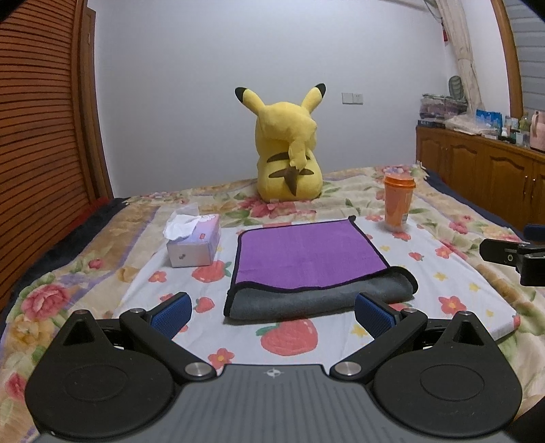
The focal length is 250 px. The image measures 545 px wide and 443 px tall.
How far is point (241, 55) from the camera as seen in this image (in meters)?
1.45

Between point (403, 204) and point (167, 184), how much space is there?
1.73m

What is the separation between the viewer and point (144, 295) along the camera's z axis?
1.343 ft

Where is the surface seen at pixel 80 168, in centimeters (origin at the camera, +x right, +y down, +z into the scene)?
(-74.6, -25.9, 73.6)

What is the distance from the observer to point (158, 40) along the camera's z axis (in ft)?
4.27

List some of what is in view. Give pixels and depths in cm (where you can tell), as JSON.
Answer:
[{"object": "yellow Pikachu plush", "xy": [289, 160], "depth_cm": 82.1}, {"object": "slatted wooden wardrobe", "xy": [37, 143]}, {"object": "towel", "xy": [306, 254], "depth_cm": 51.2}, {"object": "orange lidded cup", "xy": [398, 201], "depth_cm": 54.8}, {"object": "floral bedspread", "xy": [340, 198], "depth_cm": 86.6}, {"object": "tissue box", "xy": [194, 240], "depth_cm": 48.5}]

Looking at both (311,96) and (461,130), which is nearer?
(311,96)

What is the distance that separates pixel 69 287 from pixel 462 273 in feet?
2.65

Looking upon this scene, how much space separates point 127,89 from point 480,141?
8.011ft

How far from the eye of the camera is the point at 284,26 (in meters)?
1.37

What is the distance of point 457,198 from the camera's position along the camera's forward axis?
834mm

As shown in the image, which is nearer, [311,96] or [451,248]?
[451,248]

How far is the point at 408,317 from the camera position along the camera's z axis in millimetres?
88

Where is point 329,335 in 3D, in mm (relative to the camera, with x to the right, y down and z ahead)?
(74, 134, 319)

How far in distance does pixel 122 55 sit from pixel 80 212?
148.2 cm

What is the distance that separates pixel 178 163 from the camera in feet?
5.74

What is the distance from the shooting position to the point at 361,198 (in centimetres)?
86.6

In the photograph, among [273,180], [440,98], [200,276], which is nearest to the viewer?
[200,276]
